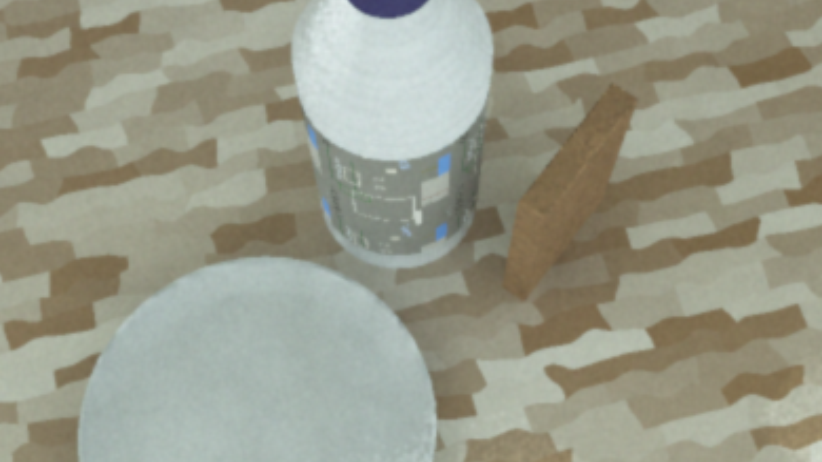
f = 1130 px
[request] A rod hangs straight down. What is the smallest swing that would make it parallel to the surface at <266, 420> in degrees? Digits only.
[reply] 90
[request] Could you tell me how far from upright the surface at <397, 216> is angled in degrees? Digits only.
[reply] 0
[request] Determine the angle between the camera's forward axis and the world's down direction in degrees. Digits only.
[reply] 23
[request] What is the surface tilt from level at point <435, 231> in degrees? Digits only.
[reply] 90
